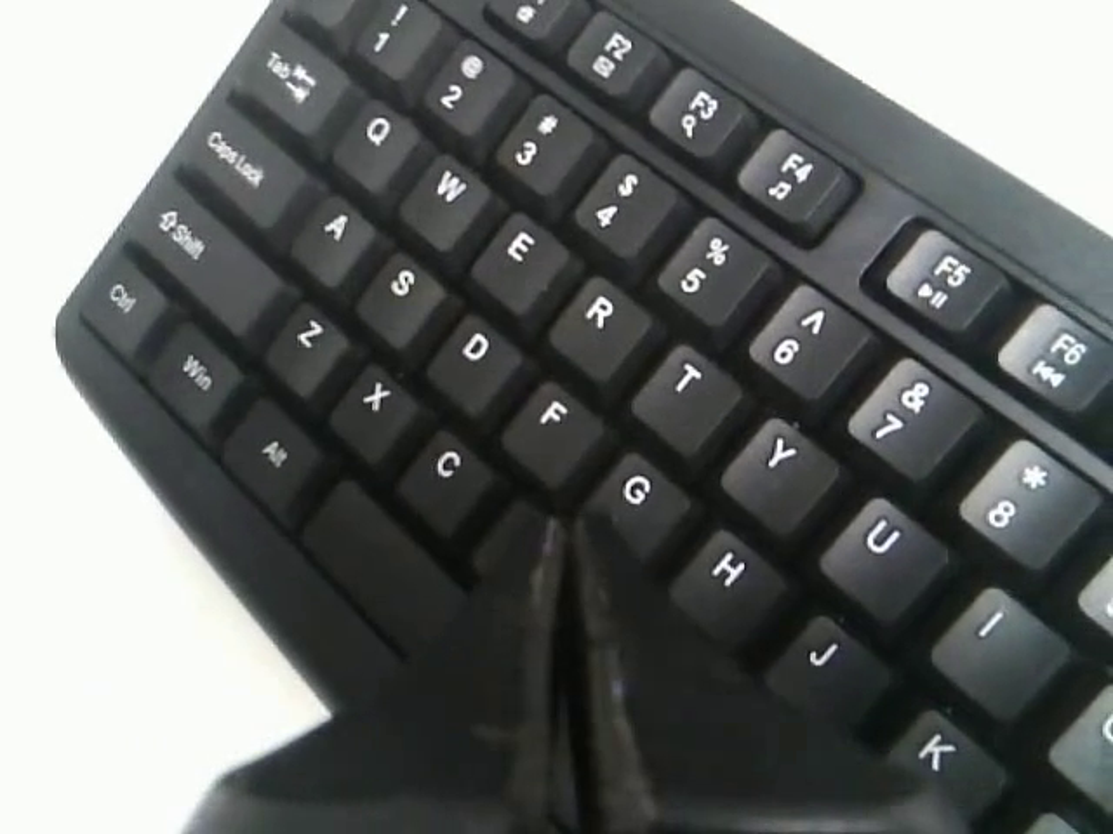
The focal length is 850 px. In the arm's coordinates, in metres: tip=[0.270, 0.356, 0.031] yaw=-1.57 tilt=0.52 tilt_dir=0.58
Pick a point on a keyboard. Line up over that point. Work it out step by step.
Keyboard: pixel (600, 315)
Where the gripper would land: (605, 593)
Offset right in the picture ≈ -0.002 m
Offset up in the picture ≈ 0.047 m
Picture right, in the arm's axes = (cos(yaw), sin(yaw)) = (cos(-1.57), sin(-1.57)) = (0.001, -1.000)
Picture up, in the arm's axes = (-sin(yaw), cos(yaw)) = (1.000, 0.001)
Move = offset right × picture right + offset up × picture up = -0.002 × (0.001, -1.000) + 0.047 × (1.000, 0.001) = (0.047, 0.002) m
Goal = tip + move = (0.270, 0.356) + (0.047, 0.002) = (0.317, 0.358) m
Distance to move = √(0.047² + 0.002²) = 0.047 m
Lined up to begin with (within 0.02 m)? 0.047 ≥ 0.02, so no
